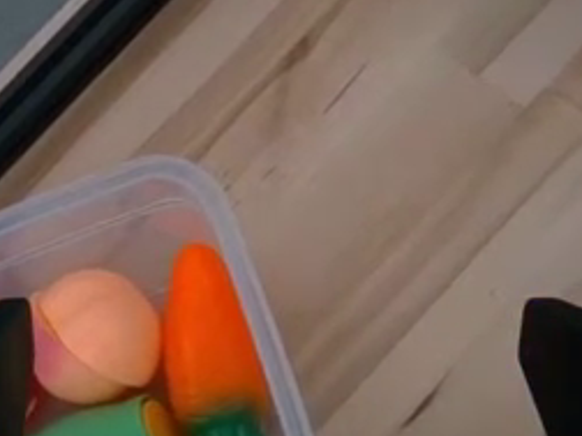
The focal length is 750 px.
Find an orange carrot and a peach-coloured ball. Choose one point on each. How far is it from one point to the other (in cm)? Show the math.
Orange carrot: pixel (209, 342), depth ≈ 27.2 cm
Peach-coloured ball: pixel (95, 331), depth ≈ 27.3 cm
Difference in the image plane ≈ 4.1 cm
Depth difference = 27.3 - 27.2 = 0.1 cm
Distance = √(difference in the image plane² + depth difference²) = √(4.1² + 0.1²) = 4.1 cm
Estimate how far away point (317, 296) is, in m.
0.303
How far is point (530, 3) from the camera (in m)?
0.315
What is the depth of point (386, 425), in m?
0.285
